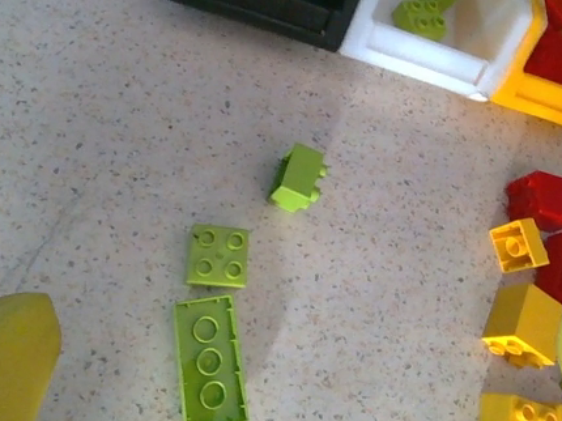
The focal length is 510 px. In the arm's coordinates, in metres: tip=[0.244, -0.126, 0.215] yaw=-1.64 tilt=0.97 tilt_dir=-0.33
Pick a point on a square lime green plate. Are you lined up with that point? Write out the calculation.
Square lime green plate: pixel (217, 255)
Spot straight below the gripper: (168, 357)
Offset right in the picture ~ 0.017 m
Offset up in the picture ~ 0.051 m
Picture right, in the arm's axes = (cos(yaw), sin(yaw)) = (cos(-1.64), sin(-1.64)) = (-0.069, -0.998)
Picture up, in the arm's axes = (-sin(yaw), cos(yaw)) = (0.998, -0.069)
Move = offset right * picture right + offset up * picture up = 0.017 * (-0.069, -0.998) + 0.051 * (0.998, -0.069) = (0.050, -0.020) m
New position = tip + move = (0.244, -0.126) + (0.050, -0.020) = (0.294, -0.146) m
Distance to move = sqrt(0.050**2 + (-0.020)**2) = 0.054 m
Lined up (within 0.02 m)? 0.054 >= 0.02, so no
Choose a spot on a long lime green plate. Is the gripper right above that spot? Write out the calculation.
Long lime green plate: pixel (209, 365)
Spot straight below the gripper: (168, 357)
Offset right in the picture ~ 0.020 m
Offset up in the picture ~ -0.004 m
Picture right, in the arm's axes = (cos(yaw), sin(yaw)) = (cos(-1.64), sin(-1.64)) = (-0.069, -0.998)
Picture up, in the arm's axes = (-sin(yaw), cos(yaw)) = (0.998, -0.069)
Move = offset right * picture right + offset up * picture up = 0.020 * (-0.069, -0.998) + (-0.004) * (0.998, -0.069) = (-0.005, -0.020) m
New position = tip + move = (0.244, -0.126) + (-0.005, -0.020) = (0.239, -0.146) m
Distance to move = sqrt((-0.005)**2 + (-0.020)**2) = 0.021 m
Lined up (within 0.02 m)? 0.021 >= 0.02, so no
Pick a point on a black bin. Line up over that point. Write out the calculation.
Black bin: pixel (273, 18)
Spot straight below the gripper: (168, 357)
Offset right in the picture ~ 0.037 m
Offset up in the picture ~ 0.202 m
Picture right, in the arm's axes = (cos(yaw), sin(yaw)) = (cos(-1.64), sin(-1.64)) = (-0.069, -0.998)
Picture up, in the arm's axes = (-sin(yaw), cos(yaw)) = (0.998, -0.069)
Move = offset right * picture right + offset up * picture up = 0.037 * (-0.069, -0.998) + 0.202 * (0.998, -0.069) = (0.199, -0.051) m
New position = tip + move = (0.244, -0.126) + (0.199, -0.051) = (0.443, -0.177) m
Distance to move = sqrt(0.199**2 + (-0.051)**2) = 0.205 m
Already lined up (within 0.02 m)? 0.205 >= 0.02, so no
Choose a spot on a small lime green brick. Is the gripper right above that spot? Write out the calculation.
Small lime green brick: pixel (299, 178)
Spot straight below the gripper: (168, 357)
Offset right in the picture ~ 0.059 m
Offset up in the picture ~ 0.097 m
Picture right, in the arm's axes = (cos(yaw), sin(yaw)) = (cos(-1.64), sin(-1.64)) = (-0.069, -0.998)
Picture up, in the arm's axes = (-sin(yaw), cos(yaw)) = (0.998, -0.069)
Move = offset right * picture right + offset up * picture up = 0.059 * (-0.069, -0.998) + 0.097 * (0.998, -0.069) = (0.093, -0.066) m
New position = tip + move = (0.244, -0.126) + (0.093, -0.066) = (0.337, -0.192) m
Distance to move = sqrt(0.093**2 + (-0.066)**2) = 0.114 m
Lined up (within 0.02 m)? 0.114 >= 0.02, so no
